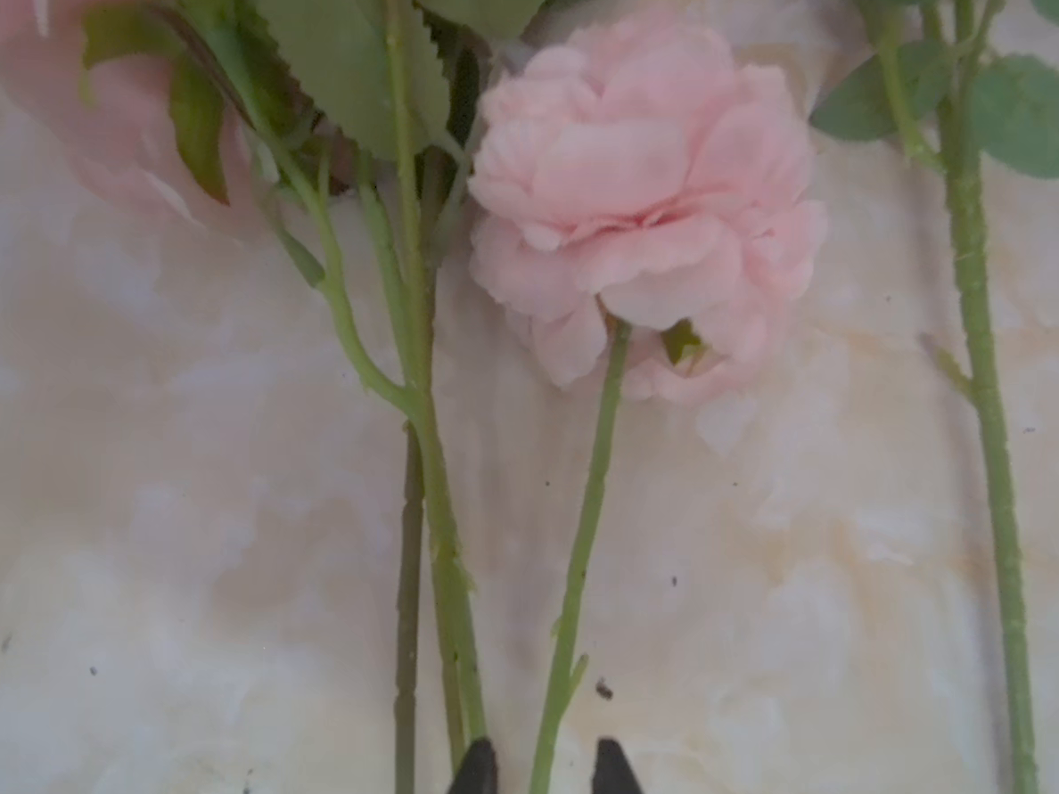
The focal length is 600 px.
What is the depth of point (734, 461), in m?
0.148
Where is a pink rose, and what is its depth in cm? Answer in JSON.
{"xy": [643, 164], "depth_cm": 10.1}
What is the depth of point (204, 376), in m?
0.139
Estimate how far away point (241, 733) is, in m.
0.133
